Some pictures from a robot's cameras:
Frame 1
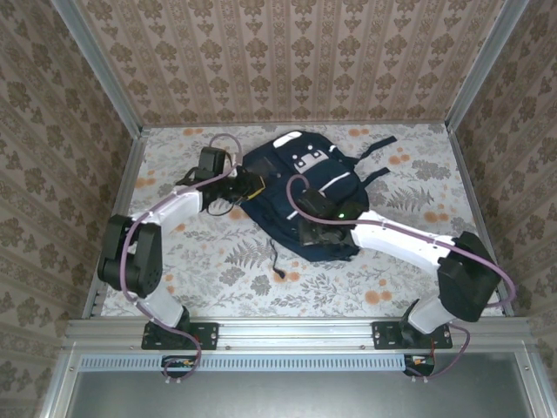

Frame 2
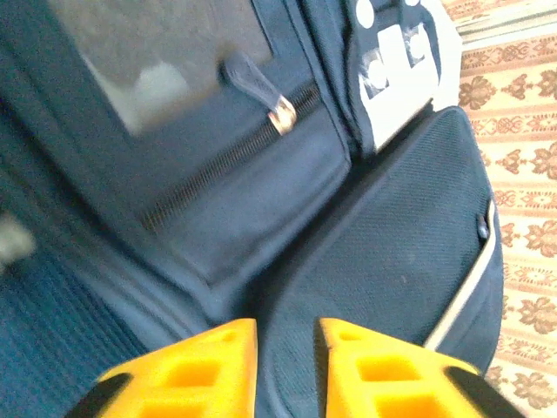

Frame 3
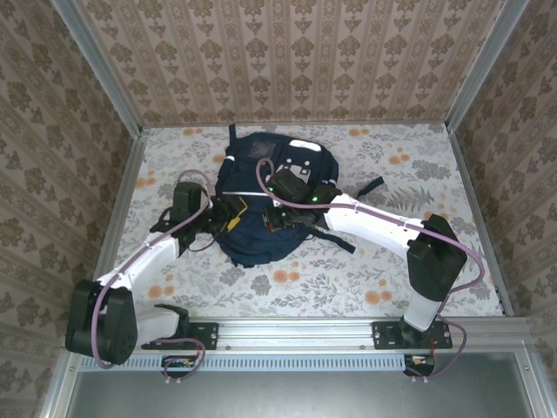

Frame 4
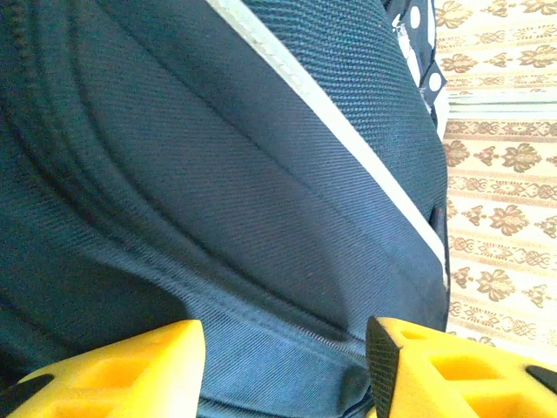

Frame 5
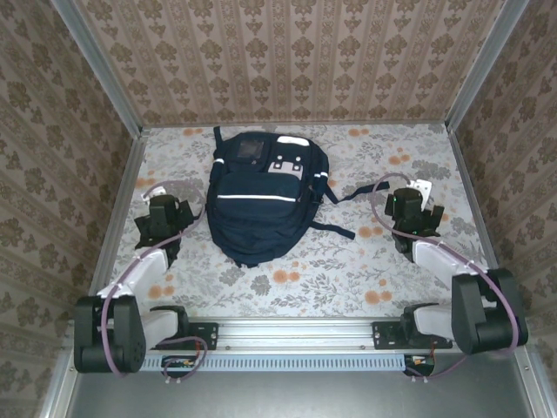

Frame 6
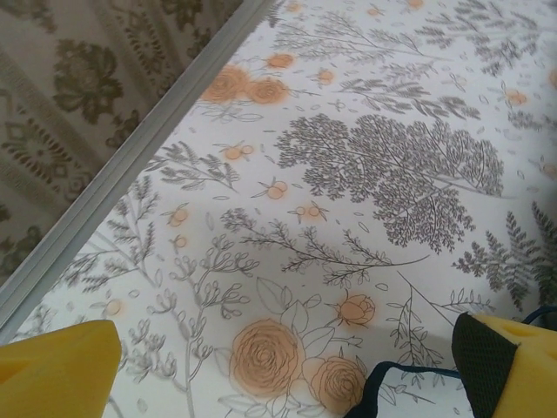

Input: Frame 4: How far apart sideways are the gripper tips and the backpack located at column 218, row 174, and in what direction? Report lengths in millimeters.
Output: Left: 17 millimetres.
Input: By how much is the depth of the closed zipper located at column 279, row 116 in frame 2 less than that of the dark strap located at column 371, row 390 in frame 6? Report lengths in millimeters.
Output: 26 millimetres.
